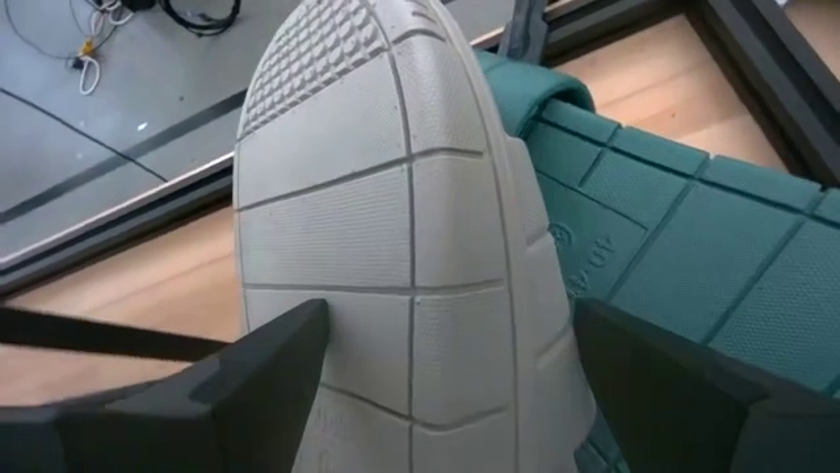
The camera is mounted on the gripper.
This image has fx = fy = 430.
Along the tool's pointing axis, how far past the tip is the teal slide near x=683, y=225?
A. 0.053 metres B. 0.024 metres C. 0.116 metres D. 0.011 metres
B
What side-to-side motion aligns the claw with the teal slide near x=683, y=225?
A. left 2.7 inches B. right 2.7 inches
B
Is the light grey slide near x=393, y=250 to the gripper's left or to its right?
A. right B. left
B
